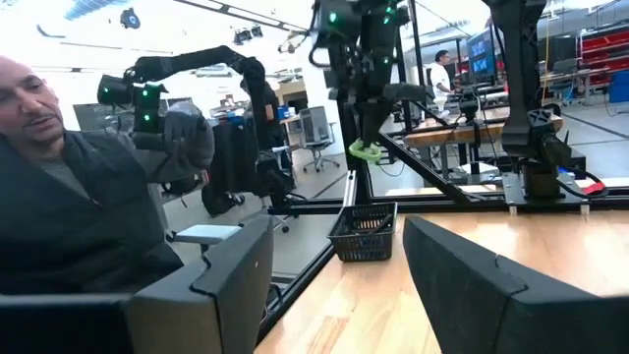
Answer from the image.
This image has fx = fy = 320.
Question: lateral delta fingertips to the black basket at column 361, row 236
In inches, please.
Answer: 2.6 inches to the right

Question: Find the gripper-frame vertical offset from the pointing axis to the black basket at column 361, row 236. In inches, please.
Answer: 8.5 inches down

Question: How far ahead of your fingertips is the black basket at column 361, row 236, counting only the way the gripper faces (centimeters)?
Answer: 35.1 centimeters

